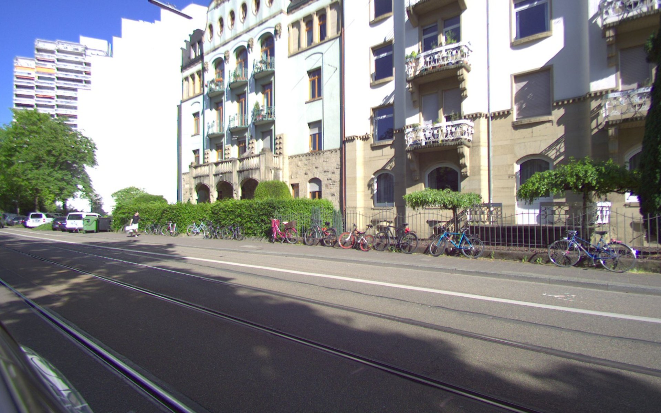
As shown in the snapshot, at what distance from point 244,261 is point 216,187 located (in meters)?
17.0

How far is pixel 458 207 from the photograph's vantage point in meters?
14.0

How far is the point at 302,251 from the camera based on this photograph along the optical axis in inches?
502

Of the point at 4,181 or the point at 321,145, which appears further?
the point at 4,181

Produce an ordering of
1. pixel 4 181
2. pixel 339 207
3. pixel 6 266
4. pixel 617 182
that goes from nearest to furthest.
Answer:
pixel 617 182 → pixel 6 266 → pixel 339 207 → pixel 4 181

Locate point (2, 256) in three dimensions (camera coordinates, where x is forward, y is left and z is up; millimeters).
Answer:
(12750, 11996, -1860)

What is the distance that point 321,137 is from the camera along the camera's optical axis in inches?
874

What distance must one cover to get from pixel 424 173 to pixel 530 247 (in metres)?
7.50

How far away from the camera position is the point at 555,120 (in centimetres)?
1421

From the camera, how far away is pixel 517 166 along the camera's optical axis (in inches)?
603

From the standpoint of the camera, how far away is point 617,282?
6978 millimetres

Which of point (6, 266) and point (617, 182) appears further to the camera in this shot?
point (6, 266)

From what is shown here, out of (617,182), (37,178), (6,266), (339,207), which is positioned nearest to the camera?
(617,182)

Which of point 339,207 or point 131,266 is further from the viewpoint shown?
point 339,207

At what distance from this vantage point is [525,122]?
582 inches

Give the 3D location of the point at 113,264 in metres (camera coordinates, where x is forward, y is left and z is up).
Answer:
(10.42, 6.44, -1.74)

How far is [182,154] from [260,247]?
22.7 metres

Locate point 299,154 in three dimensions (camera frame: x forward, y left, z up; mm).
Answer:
(23461, 1780, 3404)

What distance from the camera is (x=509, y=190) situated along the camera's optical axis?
50.2ft

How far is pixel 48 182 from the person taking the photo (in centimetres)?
3622

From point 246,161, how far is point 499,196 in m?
16.0

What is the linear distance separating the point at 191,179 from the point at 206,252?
16262 millimetres

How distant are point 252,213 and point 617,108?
15.3 metres
